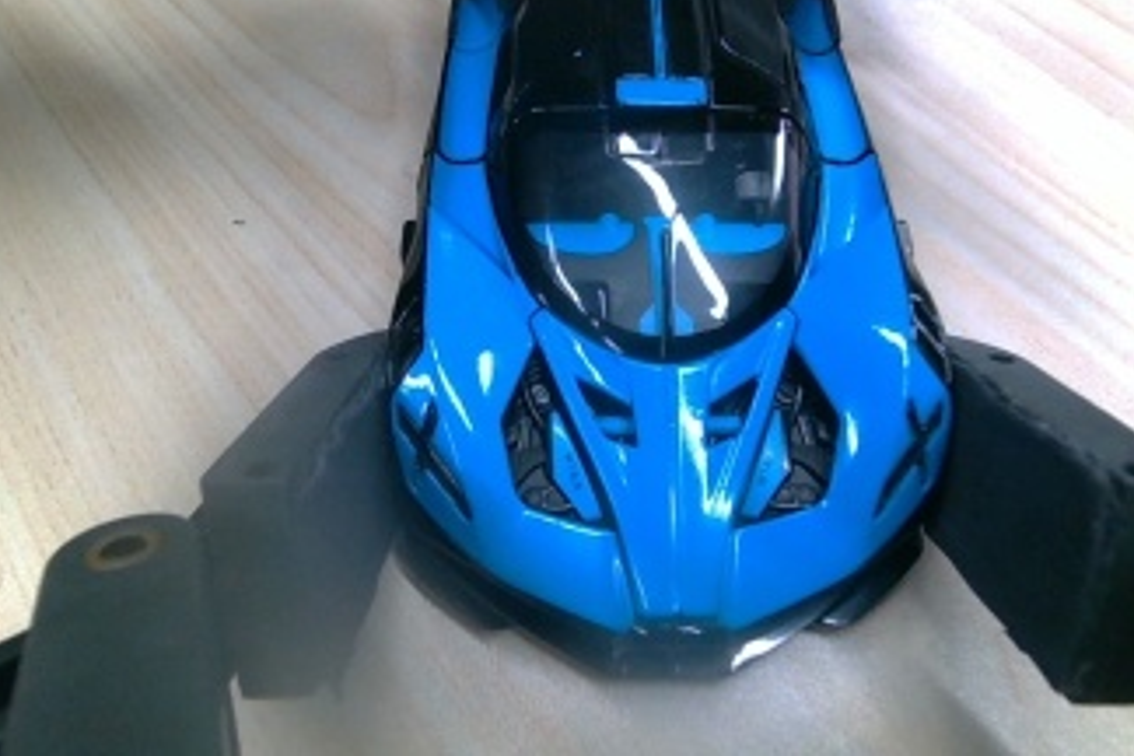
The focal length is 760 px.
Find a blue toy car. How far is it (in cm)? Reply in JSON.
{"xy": [670, 414], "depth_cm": 7.6}
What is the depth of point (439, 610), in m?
0.10
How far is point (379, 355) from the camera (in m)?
0.08
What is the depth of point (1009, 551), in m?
0.07
